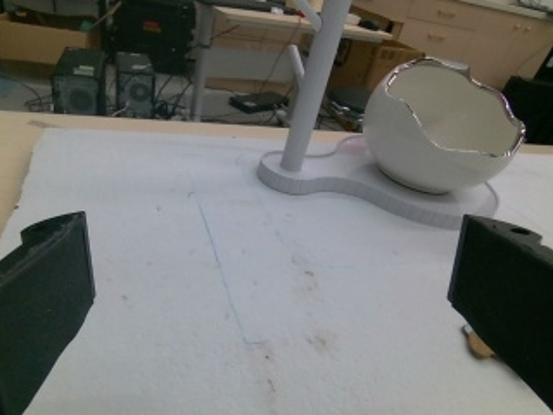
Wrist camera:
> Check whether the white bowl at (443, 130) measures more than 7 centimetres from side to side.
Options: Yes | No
Yes
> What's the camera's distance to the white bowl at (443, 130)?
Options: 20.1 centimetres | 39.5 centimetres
39.5 centimetres
